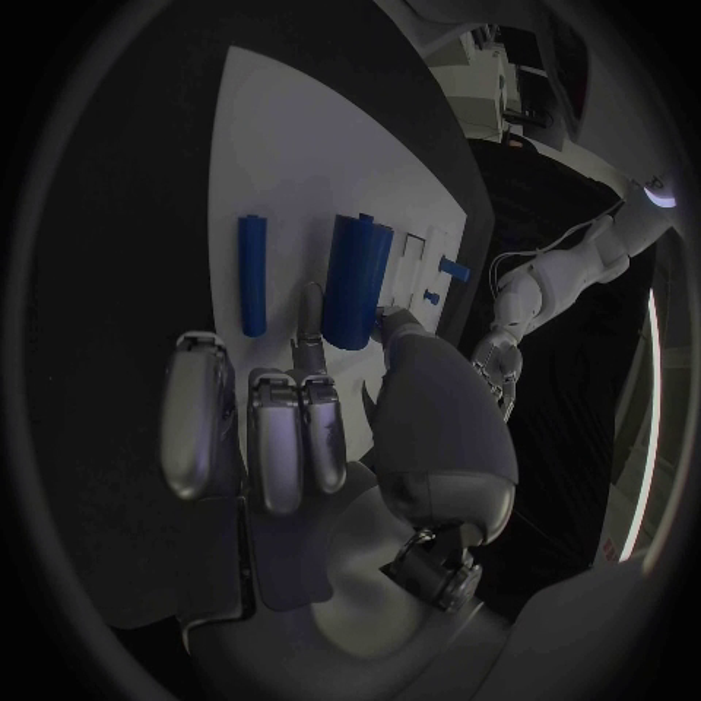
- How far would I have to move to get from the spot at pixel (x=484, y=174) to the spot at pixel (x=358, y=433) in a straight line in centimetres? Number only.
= 148.2
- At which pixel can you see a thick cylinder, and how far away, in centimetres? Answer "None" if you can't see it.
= (x=355, y=279), 10.1 cm
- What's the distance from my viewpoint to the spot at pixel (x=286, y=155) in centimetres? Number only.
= 8.5
